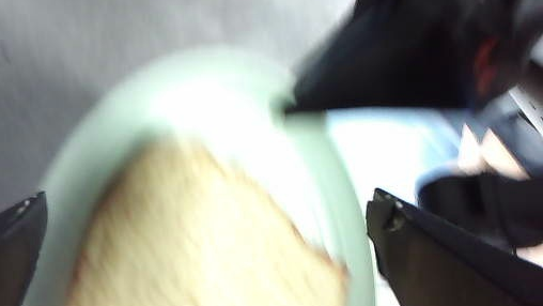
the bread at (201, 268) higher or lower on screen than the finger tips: Lower.
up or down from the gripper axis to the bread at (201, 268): Down.
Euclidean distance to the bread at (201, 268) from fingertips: 0.038 m.
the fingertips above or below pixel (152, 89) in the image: Below.
